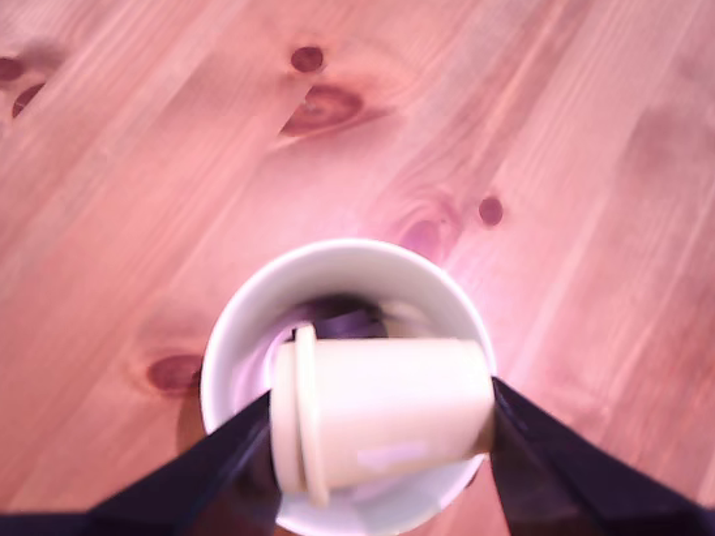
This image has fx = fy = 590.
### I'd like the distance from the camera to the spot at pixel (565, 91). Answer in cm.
Roughly 28.5 cm.

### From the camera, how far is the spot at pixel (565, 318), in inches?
The depth is 10.1 in.

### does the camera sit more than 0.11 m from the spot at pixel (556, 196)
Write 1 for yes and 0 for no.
1

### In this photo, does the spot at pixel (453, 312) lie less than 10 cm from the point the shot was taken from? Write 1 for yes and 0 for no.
0

